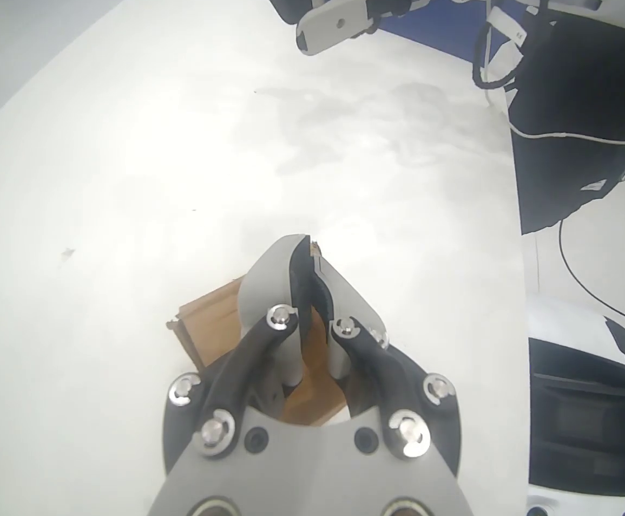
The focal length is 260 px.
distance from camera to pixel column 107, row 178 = 235 millimeters
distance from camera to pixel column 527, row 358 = 225 millimeters
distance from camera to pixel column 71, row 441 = 158 millimeters
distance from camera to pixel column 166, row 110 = 275 millimeters
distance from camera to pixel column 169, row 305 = 201 millimeters
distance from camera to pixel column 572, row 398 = 554 millimeters
